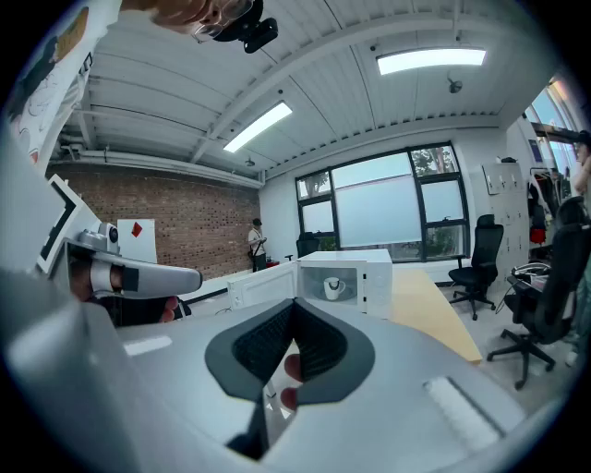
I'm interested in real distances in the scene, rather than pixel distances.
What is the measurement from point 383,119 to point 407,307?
267.9cm

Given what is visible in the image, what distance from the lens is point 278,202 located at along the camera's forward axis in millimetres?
3541

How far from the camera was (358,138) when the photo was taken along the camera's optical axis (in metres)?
2.16

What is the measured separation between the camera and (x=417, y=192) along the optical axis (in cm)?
196.1

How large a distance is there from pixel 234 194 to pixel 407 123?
389.6cm

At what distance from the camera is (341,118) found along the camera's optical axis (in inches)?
69.91

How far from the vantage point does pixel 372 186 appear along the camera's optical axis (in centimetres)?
244.8

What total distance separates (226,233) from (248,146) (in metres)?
1.92

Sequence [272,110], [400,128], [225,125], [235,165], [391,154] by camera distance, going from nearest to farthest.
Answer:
[272,110], [225,125], [400,128], [391,154], [235,165]

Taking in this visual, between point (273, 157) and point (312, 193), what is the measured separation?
1.21m

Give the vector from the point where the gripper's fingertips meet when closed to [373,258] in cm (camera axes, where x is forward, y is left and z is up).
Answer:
(43.4, -33.2, -4.9)

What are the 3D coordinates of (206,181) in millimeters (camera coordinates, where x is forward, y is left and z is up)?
(2641, 1970, 1152)

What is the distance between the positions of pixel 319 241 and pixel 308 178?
5.148 ft

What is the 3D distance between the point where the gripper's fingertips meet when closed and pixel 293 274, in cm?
57.4

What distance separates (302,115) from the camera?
1726mm

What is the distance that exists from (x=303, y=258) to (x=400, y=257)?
2.43 metres

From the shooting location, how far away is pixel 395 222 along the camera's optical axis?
225.2 cm

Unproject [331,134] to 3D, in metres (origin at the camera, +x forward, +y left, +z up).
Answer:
(2.199, -0.651, 1.828)

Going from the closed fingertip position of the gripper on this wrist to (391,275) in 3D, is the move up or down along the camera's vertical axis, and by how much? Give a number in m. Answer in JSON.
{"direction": "down", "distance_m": 0.100}

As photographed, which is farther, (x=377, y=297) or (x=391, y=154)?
(x=391, y=154)

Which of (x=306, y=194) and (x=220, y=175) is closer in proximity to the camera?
(x=220, y=175)

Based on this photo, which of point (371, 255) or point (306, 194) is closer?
point (371, 255)

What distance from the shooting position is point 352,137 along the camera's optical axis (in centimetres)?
222.8

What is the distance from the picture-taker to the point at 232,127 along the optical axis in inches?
68.67

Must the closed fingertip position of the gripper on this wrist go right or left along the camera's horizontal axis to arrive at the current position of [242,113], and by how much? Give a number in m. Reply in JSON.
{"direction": "left", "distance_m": 0.742}

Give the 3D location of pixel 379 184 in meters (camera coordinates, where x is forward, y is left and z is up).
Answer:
(2.363, -1.604, 0.957)

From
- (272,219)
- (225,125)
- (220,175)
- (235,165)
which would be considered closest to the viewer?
(225,125)
